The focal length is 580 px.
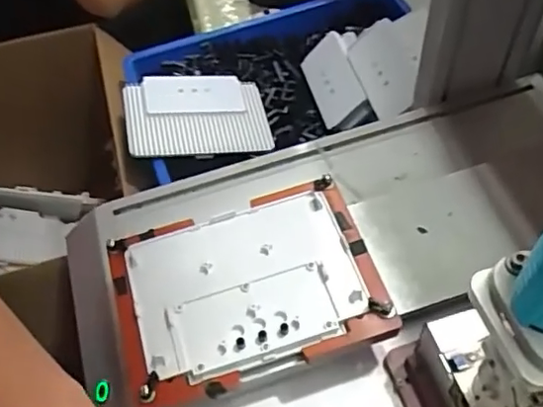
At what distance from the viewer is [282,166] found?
2.130 ft

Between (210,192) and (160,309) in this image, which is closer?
(160,309)

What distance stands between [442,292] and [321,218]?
0.407ft

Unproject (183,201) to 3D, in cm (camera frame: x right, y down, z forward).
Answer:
(-9.5, -0.3, 63.0)

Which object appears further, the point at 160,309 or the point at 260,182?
the point at 260,182

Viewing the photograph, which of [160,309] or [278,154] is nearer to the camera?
[160,309]

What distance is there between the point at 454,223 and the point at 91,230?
0.372 m

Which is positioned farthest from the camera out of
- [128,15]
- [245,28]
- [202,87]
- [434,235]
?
[128,15]

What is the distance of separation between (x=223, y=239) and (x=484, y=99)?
37.1 cm

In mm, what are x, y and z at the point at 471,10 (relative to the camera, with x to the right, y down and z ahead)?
(204, -197, 596)

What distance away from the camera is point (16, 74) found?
3.367 ft

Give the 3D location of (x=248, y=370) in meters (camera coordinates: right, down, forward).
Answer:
(-0.018, 0.135, 0.471)

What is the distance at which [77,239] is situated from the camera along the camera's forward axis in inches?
24.88

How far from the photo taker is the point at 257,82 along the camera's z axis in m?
0.875

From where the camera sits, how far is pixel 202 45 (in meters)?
0.885

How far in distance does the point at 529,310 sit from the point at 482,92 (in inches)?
18.33

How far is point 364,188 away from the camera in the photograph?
631 mm

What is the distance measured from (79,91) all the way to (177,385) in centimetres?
68.8

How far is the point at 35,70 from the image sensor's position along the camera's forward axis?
1006mm

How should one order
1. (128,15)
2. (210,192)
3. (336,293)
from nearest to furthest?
(336,293), (210,192), (128,15)

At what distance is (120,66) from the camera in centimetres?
85.6

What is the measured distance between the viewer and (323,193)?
21.41 inches

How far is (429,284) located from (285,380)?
0.154 m
